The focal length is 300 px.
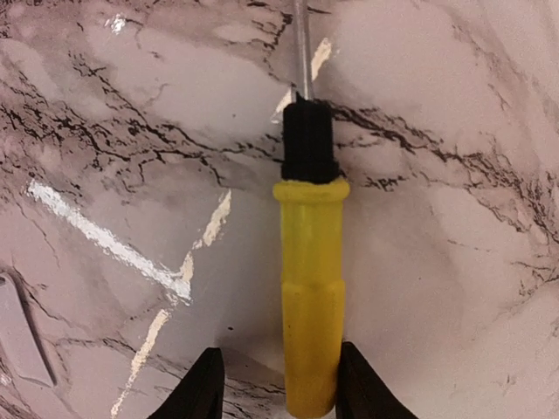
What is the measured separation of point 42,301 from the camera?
9.1 centimetres

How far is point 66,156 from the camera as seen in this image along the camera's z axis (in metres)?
0.081

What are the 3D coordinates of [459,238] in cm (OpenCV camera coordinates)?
(6.3, 1.1, 8.8)

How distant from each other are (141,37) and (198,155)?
4.2 centimetres

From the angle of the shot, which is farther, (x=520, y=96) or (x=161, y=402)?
(x=161, y=402)

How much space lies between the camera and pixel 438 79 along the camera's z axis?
7.9 centimetres

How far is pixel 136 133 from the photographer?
0.081 m

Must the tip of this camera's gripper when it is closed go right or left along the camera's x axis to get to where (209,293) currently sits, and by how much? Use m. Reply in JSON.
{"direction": "left", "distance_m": 0.022}

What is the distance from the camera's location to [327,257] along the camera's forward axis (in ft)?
0.236

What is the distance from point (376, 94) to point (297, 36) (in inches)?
1.11

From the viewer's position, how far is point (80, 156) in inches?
3.21

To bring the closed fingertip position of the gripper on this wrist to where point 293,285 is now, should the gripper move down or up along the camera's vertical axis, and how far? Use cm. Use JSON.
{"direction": "up", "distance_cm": 3.2}

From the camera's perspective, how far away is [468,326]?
0.095 m

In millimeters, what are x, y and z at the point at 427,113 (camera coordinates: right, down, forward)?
(47, -29, 81)

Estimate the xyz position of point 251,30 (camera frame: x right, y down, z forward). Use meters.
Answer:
(-0.006, -0.050, 0.076)

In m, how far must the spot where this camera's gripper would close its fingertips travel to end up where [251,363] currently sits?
0.010

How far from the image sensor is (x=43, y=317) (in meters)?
0.092

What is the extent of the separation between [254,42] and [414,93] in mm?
50

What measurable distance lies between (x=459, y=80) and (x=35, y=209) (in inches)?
5.94

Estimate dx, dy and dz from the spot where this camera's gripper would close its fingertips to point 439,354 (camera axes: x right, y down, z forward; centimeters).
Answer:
(6.4, 0.7, 0.3)

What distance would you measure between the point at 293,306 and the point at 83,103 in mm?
88

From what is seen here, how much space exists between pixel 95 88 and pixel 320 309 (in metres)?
0.093

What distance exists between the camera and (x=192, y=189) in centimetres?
8.4
